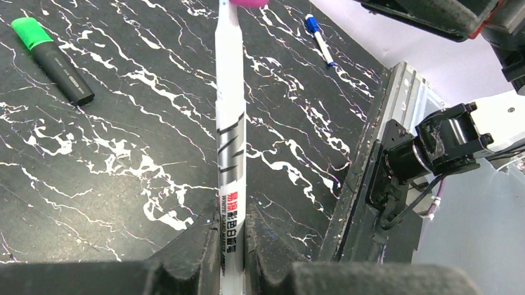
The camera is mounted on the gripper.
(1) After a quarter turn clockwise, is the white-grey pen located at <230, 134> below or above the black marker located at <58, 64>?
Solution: below
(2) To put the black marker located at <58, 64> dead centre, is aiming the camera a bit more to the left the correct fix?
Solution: yes
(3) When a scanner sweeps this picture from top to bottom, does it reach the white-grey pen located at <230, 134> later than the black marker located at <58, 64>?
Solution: yes
